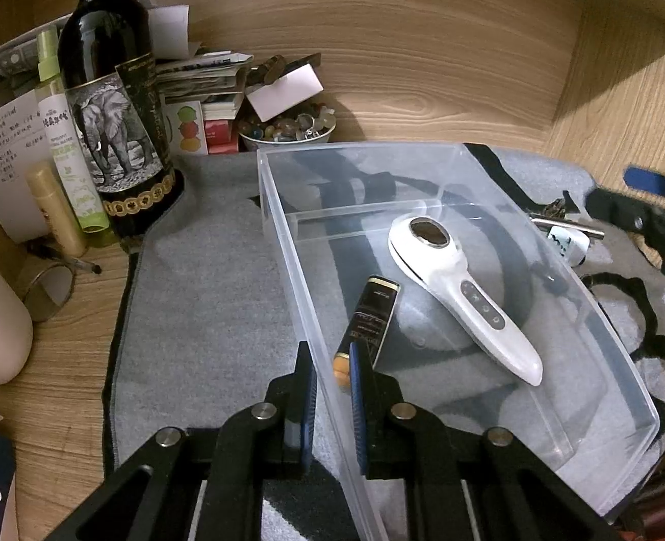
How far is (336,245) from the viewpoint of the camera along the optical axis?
0.245 meters

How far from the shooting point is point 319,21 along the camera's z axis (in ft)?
0.909

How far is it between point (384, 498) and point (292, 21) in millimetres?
432

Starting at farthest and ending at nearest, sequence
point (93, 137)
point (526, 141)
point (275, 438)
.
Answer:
point (526, 141)
point (93, 137)
point (275, 438)

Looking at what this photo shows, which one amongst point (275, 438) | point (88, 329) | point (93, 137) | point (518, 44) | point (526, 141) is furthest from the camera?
point (526, 141)

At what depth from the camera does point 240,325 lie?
0.194 m

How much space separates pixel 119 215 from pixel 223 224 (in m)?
0.088

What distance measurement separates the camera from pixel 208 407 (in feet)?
0.513

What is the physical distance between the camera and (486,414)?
6.38 inches

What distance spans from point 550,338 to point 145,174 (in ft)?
1.087

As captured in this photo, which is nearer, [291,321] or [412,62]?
[291,321]

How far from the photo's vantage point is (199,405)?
156mm

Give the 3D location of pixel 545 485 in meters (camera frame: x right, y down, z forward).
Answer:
(0.047, 0.047, 0.045)

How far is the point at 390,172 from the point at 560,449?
24.1 cm

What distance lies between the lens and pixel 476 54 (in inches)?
12.86

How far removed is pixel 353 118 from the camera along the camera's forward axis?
1.253 feet

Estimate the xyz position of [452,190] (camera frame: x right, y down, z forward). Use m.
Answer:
(0.105, -0.070, 0.255)

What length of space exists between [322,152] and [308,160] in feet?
0.036

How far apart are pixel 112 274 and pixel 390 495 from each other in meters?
0.266

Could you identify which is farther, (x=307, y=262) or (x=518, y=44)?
(x=518, y=44)

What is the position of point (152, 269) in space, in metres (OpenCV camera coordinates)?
(-0.134, -0.001, 0.206)

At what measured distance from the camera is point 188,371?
170mm

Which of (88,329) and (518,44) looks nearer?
(88,329)
